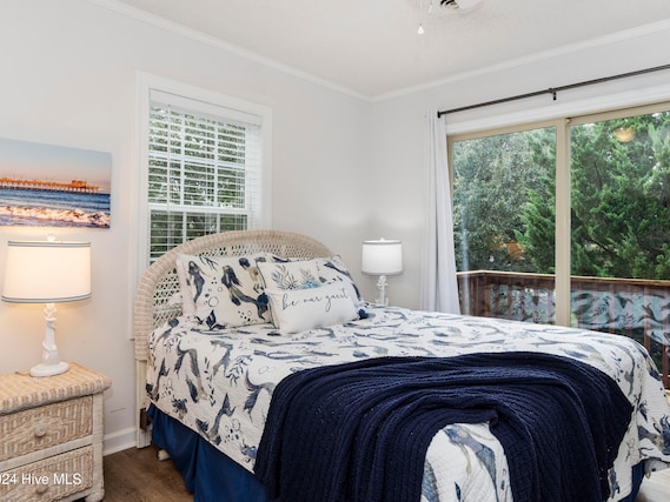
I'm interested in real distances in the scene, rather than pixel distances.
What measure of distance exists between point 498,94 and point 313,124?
4.84ft

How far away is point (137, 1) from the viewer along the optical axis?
2643 millimetres

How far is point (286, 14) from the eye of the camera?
9.05ft

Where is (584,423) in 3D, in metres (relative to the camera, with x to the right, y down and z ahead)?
(0.77, 0.54, 1.41)

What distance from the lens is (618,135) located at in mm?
3084

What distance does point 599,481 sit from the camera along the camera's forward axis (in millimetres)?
1438

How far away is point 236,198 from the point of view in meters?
3.34

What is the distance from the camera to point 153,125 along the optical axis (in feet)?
9.48

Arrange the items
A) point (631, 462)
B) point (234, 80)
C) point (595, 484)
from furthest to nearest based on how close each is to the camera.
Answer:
point (234, 80)
point (631, 462)
point (595, 484)

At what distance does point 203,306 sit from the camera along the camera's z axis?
8.33ft

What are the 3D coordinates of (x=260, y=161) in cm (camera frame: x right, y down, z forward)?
(-54, -66, 344)

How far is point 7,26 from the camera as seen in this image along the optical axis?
7.65 feet

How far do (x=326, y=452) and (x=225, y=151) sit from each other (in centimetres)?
241

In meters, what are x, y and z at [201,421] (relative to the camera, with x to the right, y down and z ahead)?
(-0.58, 0.75, 2.05)

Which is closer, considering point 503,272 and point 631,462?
point 631,462

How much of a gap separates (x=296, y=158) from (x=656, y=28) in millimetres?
2542

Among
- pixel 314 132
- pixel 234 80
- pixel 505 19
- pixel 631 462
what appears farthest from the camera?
pixel 314 132

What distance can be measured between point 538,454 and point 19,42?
2.87 m

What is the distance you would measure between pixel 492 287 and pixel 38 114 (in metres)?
3.25

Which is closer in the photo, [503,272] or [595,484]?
[595,484]

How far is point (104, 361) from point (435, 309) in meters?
2.40

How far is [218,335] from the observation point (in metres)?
2.33

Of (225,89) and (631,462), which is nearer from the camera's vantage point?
(631,462)
